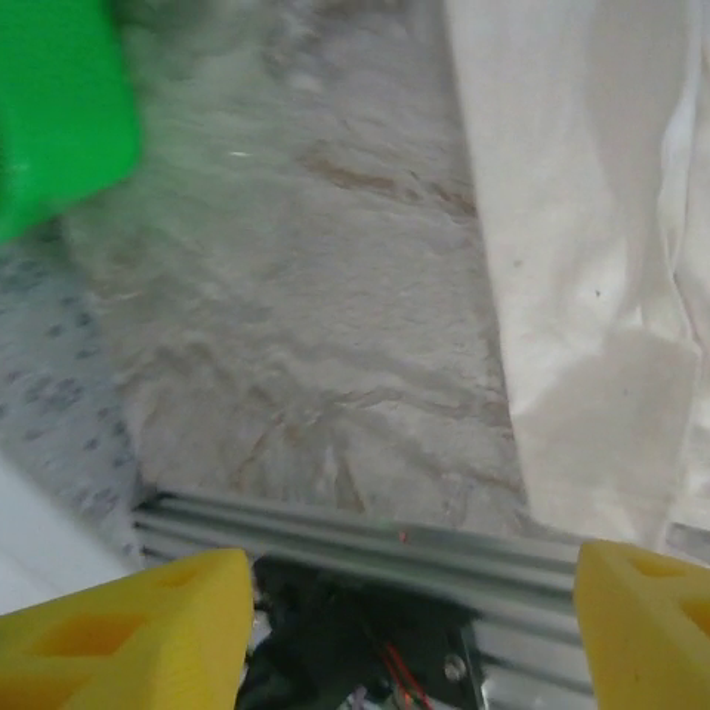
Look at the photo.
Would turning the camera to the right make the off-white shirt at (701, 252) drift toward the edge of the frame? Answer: No.
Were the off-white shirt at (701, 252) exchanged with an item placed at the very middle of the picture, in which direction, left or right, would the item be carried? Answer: Right.
